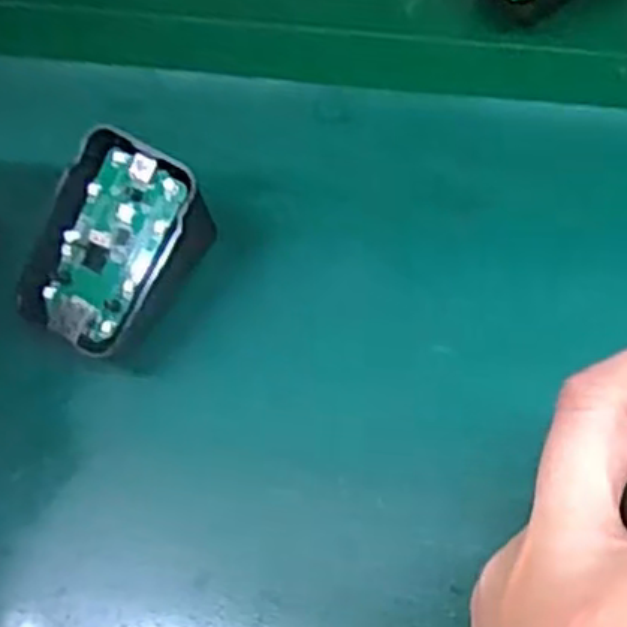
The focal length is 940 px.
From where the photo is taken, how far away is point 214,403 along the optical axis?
13.32 inches

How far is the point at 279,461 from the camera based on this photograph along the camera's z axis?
1.062 ft

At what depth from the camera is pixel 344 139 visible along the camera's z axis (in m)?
0.37

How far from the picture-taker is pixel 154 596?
0.31m

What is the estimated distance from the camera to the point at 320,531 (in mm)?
310

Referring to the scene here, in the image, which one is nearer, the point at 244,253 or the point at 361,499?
the point at 361,499

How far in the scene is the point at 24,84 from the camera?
0.41 m

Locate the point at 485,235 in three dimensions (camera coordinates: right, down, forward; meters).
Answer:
(0.063, -0.028, 0.348)

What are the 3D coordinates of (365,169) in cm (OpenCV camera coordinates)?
(2.1, -5.2, 36.4)

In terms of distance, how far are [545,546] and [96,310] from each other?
19.4 centimetres

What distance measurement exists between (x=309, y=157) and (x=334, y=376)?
0.09 m

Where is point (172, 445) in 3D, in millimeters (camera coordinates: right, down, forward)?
(-48, 46, 333)

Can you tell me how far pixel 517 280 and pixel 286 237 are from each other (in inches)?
3.35

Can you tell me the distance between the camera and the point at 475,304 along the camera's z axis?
1.110 ft

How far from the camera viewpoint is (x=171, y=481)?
0.33 m

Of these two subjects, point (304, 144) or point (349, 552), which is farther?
point (304, 144)

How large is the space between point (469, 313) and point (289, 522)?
0.10 meters

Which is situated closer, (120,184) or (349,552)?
(349,552)

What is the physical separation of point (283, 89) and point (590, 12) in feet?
0.43

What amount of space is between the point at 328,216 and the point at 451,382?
7.7cm

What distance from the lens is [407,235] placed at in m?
0.35
